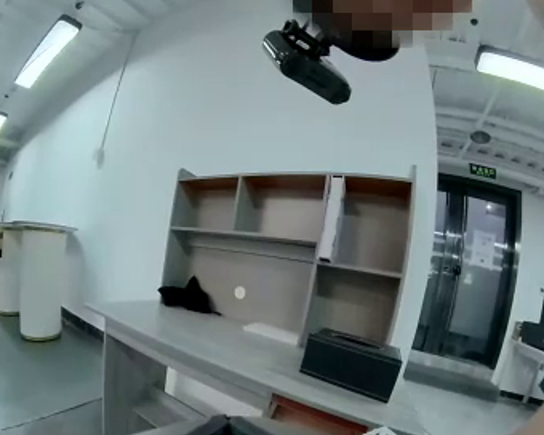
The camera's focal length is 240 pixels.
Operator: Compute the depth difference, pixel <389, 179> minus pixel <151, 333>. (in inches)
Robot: 8.1 inches farther.
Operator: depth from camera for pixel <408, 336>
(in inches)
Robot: Depth: 27.7 inches.
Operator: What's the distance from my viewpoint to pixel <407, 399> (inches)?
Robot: About 16.2 inches.
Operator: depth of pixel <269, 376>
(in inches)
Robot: About 16.4 inches from the camera.
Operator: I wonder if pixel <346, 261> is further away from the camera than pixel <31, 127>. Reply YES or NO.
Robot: NO.
